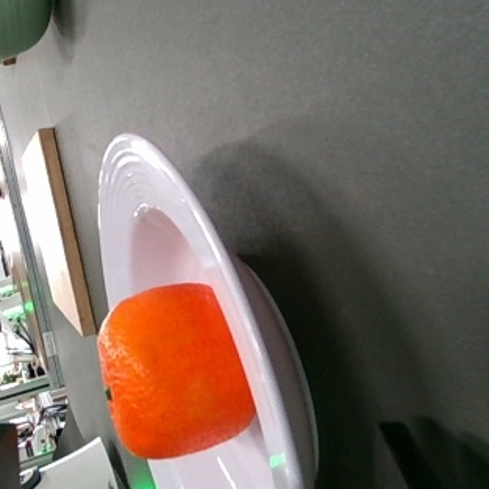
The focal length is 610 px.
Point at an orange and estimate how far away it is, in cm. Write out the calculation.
Pixel: (174, 374)
Opposite edges: (145, 293), (195, 450)
Size in the image = sqrt((195 - 145)^2 + (450 - 293)^2) = 165 px
Actual size: about 6.4 cm
Depth = focal length * actual size / size in the image = 610 * 6.4 / 165 = 23.7 cm
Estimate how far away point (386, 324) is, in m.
0.164
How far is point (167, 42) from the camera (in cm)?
27.4
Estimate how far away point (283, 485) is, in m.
0.153
